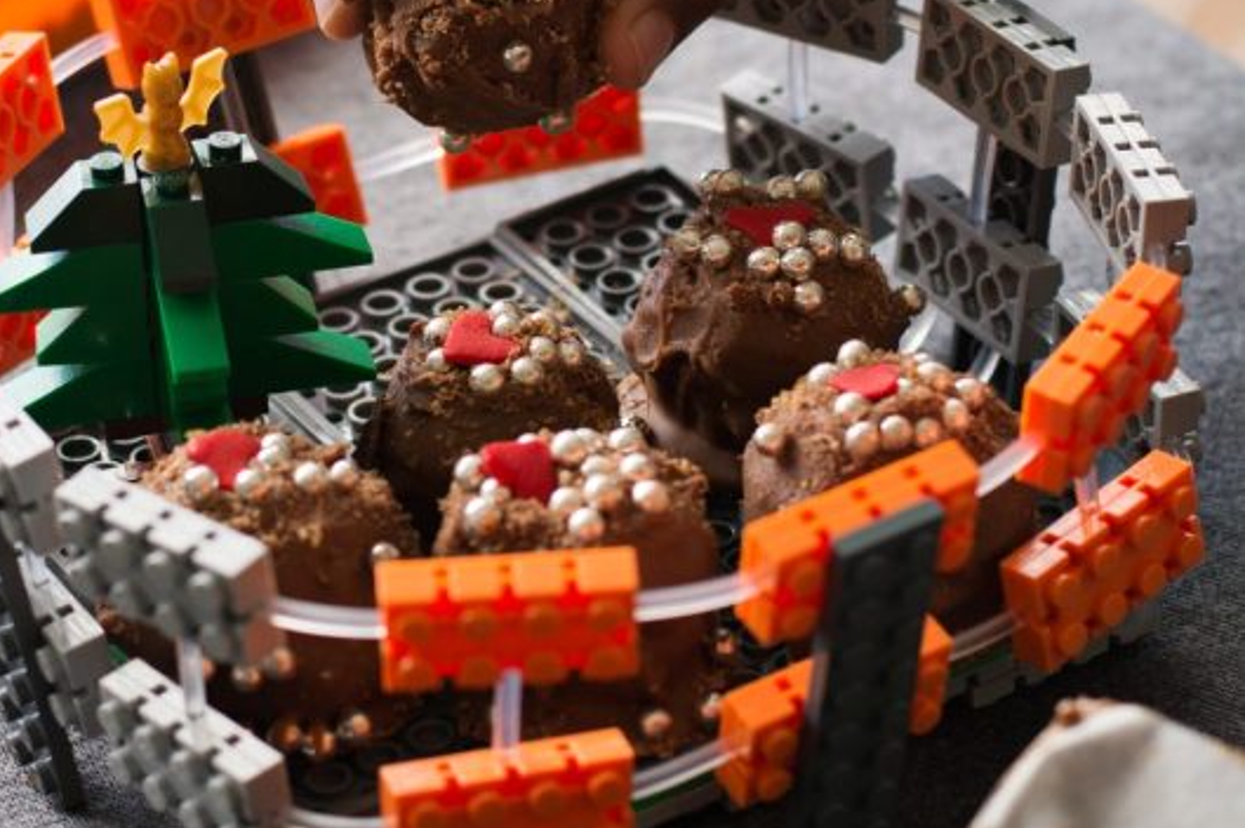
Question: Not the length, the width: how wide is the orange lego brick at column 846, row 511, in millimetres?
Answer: 17 millimetres

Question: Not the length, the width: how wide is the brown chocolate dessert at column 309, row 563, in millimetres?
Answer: 42 millimetres

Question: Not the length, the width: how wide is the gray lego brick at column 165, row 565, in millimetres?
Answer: 14 millimetres

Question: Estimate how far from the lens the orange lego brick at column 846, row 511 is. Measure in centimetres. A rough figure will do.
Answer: 48 centimetres

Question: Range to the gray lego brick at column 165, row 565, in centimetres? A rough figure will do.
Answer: 48 centimetres

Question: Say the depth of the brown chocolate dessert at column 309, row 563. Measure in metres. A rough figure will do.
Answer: 0.50 metres

